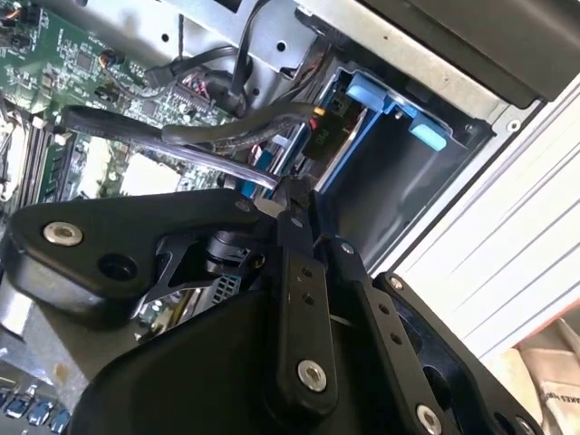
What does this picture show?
A black robotic gripper is reaching into an open computer case with a green circuit board, cables and a drive bay with light blue plastic parts.
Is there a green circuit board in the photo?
Yes, a green circuit board is visible.
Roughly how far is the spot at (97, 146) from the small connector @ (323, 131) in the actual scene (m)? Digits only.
0.249
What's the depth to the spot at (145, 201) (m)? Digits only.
0.090
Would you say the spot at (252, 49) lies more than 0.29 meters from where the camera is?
no
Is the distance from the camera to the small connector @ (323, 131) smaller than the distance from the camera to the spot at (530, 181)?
yes
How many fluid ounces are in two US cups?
There are 16 US fluid ounces in two US cups.
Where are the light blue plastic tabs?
They are on the drive bay inside the open computer case.
